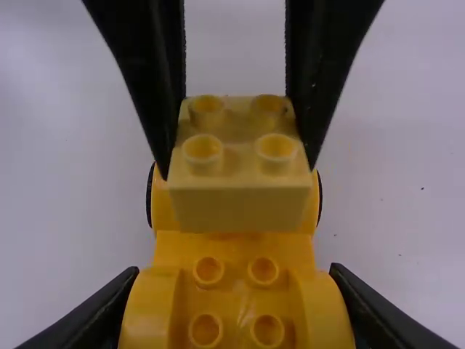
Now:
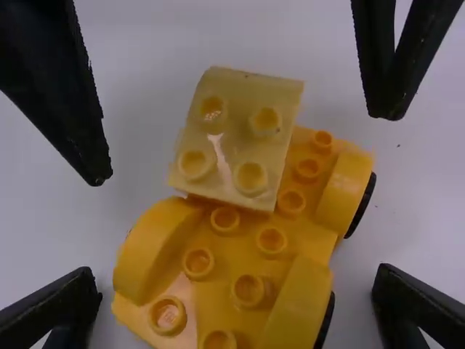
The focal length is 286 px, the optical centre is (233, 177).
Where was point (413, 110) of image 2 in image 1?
[436, 144]
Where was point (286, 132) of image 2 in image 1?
moved
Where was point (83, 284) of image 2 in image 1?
on the gripper
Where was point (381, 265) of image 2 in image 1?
on the gripper
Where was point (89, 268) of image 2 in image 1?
on the gripper
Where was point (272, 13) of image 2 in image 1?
hidden
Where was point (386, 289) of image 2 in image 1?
on the gripper
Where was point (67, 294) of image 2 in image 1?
on the gripper
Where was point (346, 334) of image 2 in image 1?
out of view
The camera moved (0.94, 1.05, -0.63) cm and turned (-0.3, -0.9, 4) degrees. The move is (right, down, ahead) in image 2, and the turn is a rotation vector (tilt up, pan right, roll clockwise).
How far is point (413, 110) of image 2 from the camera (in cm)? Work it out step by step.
Same point in image 1: (436, 144)
Lens distortion: small
Without the rotation = (436, 144) rotated by (0.3, 0.9, -4) degrees = (440, 128)
Shift in x = 440 - 413 = 27 px
Pixels from centre = 440 - 233 = 207 px
Depth = (focal length * move right - pixels from centre * move ahead) / shift = (286 * 0.94 - 207 * (-0.63)) / 27 = (268.84 - (-130.41)) / 27 = 399.25 / 27 = 14.8 cm
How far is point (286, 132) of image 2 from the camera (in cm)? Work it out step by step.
Same point in image 1: it moved, so can't triangulate
Estimated depth: about 8.6 cm
